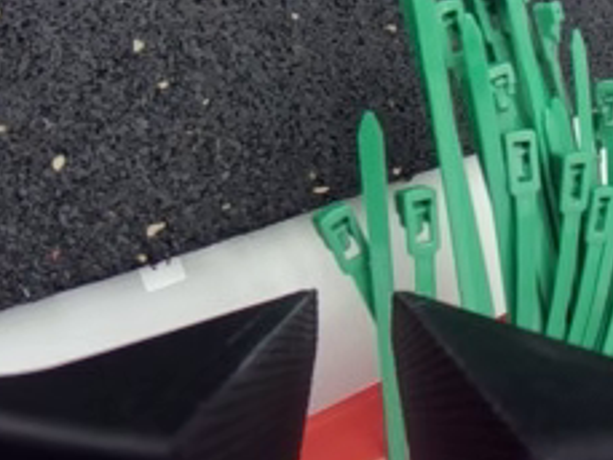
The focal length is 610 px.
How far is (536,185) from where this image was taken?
13.4cm

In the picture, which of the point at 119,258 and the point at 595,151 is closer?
the point at 595,151

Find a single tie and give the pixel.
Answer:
(381,228)

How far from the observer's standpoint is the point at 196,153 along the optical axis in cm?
19.6

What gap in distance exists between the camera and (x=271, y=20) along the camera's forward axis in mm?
202

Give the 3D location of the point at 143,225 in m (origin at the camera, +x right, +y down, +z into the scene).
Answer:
(-0.052, 0.000, 0.191)

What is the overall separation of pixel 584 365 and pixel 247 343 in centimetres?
3.9

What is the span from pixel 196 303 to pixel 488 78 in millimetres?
126

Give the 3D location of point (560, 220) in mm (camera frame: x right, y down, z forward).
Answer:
(62, -1, 140)

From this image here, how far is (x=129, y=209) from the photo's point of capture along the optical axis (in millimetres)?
190

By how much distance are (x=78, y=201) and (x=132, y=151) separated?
24 mm

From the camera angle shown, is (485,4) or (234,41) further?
(234,41)

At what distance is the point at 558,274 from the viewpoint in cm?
14.3

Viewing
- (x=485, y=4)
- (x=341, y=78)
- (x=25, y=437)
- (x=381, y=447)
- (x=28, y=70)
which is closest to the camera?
(x=25, y=437)

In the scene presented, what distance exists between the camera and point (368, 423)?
159 mm

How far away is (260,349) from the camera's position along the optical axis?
0.231ft

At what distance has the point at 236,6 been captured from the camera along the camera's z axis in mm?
200

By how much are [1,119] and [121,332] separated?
8.1 centimetres
